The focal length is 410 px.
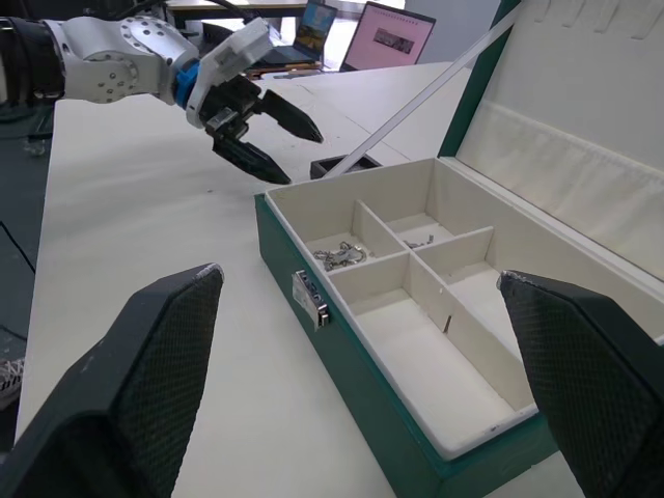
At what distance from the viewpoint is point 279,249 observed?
0.917ft

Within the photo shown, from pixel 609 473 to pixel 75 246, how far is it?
38.1 centimetres

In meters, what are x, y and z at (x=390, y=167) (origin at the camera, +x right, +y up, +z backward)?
(0.051, 0.069, -0.342)

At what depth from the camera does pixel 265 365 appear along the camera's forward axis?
0.822 feet

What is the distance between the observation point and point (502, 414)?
0.22 metres

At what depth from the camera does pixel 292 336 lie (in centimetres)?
26.9

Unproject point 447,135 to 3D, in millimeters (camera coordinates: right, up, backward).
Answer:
(105, 102, -358)

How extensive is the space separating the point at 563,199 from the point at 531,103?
81mm

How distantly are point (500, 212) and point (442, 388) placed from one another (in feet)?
0.48

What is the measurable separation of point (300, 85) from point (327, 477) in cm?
68.3

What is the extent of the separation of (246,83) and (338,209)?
0.16 meters

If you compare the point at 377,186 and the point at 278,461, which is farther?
the point at 377,186

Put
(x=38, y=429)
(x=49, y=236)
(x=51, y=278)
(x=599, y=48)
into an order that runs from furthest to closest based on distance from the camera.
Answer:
(x=49, y=236), (x=51, y=278), (x=599, y=48), (x=38, y=429)

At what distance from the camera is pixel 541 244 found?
0.928 feet

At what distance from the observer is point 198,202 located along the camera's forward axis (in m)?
0.40

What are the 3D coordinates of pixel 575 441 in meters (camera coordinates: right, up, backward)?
(0.045, -0.035, -0.073)

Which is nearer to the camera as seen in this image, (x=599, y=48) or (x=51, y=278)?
(x=599, y=48)

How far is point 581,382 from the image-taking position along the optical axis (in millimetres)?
71

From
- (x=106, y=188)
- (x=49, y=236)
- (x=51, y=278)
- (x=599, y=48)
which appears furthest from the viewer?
(x=106, y=188)

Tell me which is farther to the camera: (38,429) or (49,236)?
(49,236)

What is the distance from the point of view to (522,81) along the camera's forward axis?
12.39 inches

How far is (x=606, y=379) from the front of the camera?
65 mm

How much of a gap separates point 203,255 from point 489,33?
0.29 m
